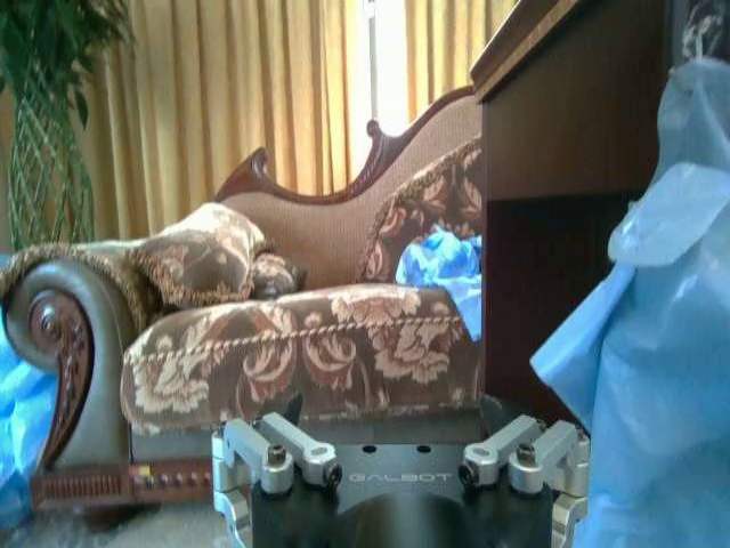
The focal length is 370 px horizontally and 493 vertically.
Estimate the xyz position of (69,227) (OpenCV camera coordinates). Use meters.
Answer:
(-1.811, -0.241, 2.213)

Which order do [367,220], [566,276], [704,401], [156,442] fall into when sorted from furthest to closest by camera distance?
[367,220] → [156,442] → [566,276] → [704,401]

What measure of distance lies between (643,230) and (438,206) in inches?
52.52

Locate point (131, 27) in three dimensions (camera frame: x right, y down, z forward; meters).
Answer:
(-1.491, -1.190, 2.303)

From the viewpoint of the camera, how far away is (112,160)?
7.657 ft

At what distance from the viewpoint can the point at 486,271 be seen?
61.4 cm

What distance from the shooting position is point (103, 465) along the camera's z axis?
1003 mm

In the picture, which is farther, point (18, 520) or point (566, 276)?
point (18, 520)

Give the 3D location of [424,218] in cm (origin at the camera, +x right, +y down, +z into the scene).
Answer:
(23.0, -19.3, 153.3)

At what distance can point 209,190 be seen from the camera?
2.462 meters

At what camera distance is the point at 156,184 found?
7.912 feet

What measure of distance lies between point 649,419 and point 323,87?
241.9 cm

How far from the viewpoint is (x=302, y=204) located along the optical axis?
1.824 meters

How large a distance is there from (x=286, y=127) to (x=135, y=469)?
6.031 ft

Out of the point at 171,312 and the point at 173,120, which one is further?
the point at 173,120

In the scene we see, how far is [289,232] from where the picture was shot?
1764mm

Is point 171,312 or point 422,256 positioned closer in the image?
point 171,312

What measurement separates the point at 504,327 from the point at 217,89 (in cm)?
236.7

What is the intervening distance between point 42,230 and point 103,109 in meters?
0.673

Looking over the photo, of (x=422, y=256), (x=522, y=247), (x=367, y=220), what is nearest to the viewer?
(x=522, y=247)

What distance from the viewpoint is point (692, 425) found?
0.753 ft

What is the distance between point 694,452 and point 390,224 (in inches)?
52.30

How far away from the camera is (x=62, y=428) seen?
0.983 meters
